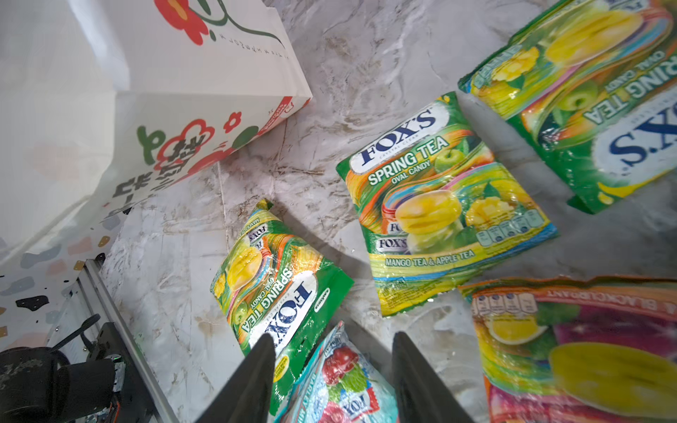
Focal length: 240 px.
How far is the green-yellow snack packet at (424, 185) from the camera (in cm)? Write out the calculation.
True size ≈ 13.8 cm
Edge pixels: (395, 127), (471, 277)
Apparent size = sqrt((471 - 395)^2 + (277 - 127)^2) = 168 px
Distance from the camera = focal length * true size / apparent size = 240 * 13.8 / 168 = 19.7 cm
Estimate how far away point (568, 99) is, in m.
0.17
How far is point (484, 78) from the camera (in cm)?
20.4
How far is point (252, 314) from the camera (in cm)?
24.7
